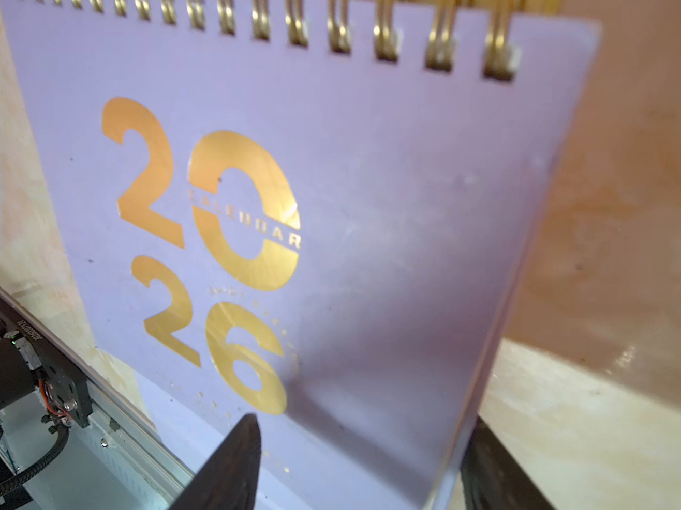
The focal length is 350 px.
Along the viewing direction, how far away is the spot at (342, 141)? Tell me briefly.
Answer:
5.9 cm, roughly.
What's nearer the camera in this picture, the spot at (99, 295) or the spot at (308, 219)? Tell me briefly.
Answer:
Should be the spot at (308, 219).
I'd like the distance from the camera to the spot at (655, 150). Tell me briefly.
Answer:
7.9 cm, roughly.
